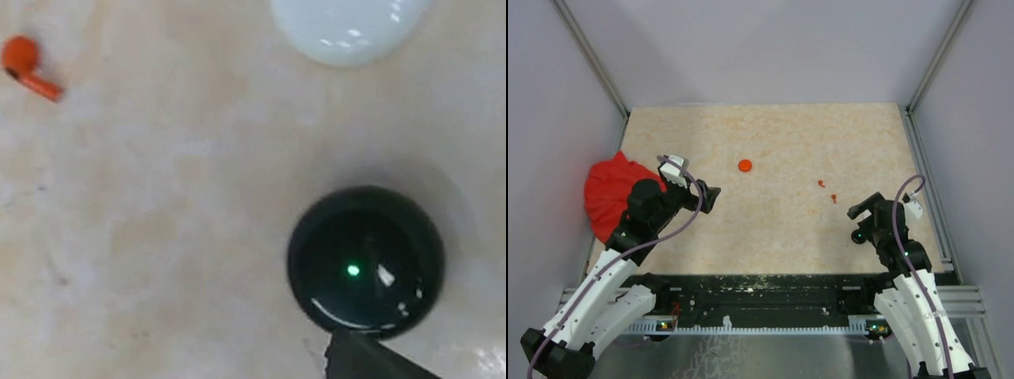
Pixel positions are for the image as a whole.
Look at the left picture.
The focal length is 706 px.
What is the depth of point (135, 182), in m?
0.27
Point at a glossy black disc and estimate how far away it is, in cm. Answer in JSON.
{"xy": [366, 261], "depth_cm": 21.1}
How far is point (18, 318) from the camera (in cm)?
31.5
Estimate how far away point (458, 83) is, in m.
0.21
